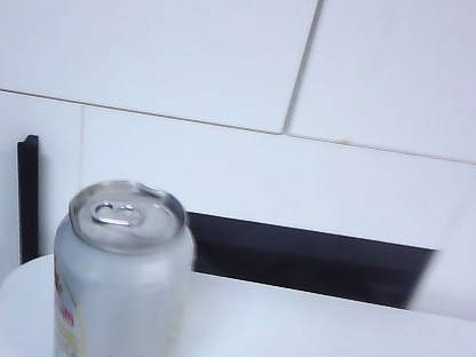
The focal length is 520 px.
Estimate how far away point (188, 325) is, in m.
0.33
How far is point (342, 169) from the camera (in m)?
0.34
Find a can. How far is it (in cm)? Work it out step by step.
Pixel: (123, 248)
Edge pixels: (55, 299), (182, 299)
Apparent size = 182 - 55 = 127 px
True size ≈ 5.7 cm
Depth = focal length · true size / apparent size = 520 · 5.7 / 127 = 23.3 cm
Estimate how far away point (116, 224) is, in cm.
22.6
